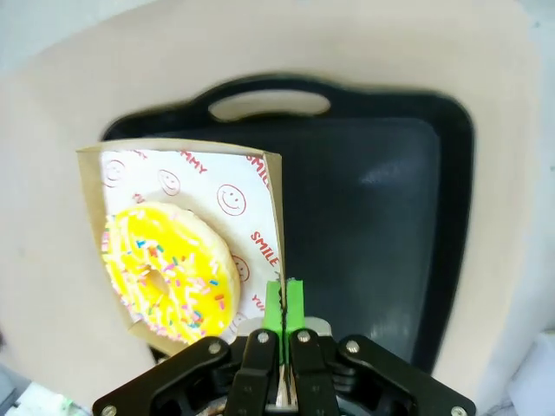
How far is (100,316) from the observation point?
0.339m

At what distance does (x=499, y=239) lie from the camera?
0.227m

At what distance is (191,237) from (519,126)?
0.255 metres

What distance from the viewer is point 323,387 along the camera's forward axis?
77 mm

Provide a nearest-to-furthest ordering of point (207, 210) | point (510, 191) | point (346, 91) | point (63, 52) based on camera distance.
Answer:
1. point (207, 210)
2. point (346, 91)
3. point (510, 191)
4. point (63, 52)

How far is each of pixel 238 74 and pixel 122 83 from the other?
4.24 inches

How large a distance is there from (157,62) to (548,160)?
344mm

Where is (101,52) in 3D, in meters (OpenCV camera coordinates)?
(-0.163, -0.149, 0.229)

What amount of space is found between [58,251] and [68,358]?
0.226 m

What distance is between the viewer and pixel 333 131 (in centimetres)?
21.9

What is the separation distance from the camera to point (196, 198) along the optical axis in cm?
14.8

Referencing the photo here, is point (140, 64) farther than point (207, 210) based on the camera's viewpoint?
Yes

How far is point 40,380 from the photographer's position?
0.476 m

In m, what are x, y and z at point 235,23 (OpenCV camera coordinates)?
(-0.033, -0.146, 0.208)

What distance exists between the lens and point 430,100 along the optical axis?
7.19 inches

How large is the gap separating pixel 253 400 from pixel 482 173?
0.233m

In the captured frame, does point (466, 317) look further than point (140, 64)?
Yes

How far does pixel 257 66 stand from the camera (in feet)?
0.712

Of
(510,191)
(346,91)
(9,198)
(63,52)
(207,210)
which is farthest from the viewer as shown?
(9,198)

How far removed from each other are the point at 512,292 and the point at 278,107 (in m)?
0.277

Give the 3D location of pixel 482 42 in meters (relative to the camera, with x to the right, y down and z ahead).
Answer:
(0.157, -0.133, 0.179)

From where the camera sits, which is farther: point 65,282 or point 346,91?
point 65,282

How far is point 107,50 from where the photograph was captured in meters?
0.228
